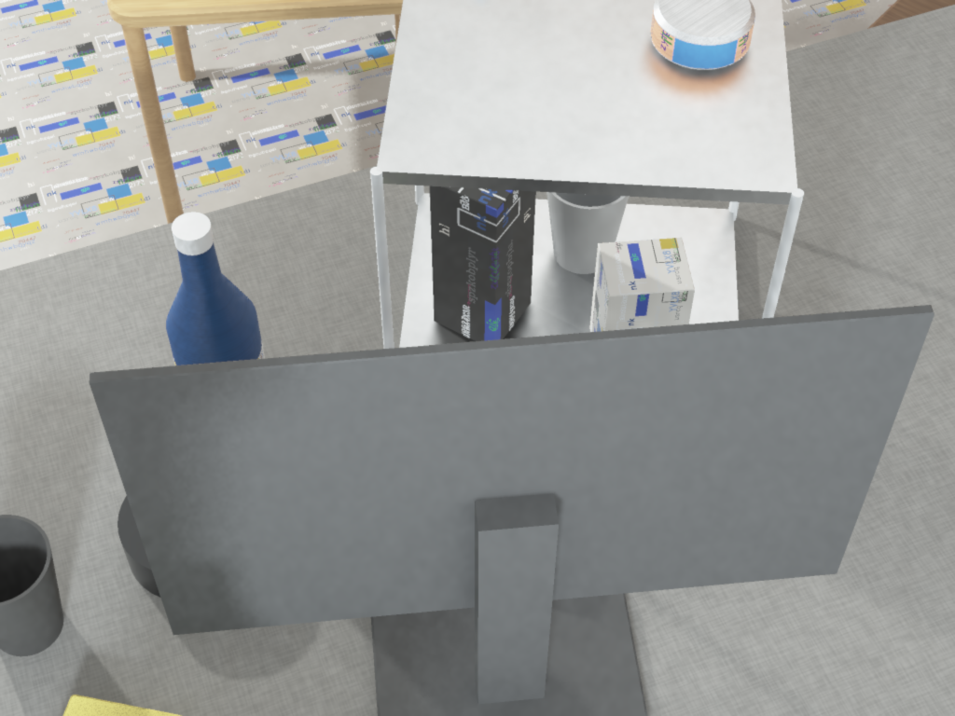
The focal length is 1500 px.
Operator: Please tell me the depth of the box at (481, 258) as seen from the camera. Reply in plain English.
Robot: The box at (481, 258) sits 4.5 feet from the camera.
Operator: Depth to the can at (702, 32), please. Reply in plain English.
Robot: Seen from the camera, the can at (702, 32) lies at a depth of 4.0 feet.
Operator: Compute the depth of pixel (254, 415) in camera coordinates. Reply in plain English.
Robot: From where the picture was taken, pixel (254, 415) is about 3.1 feet away.
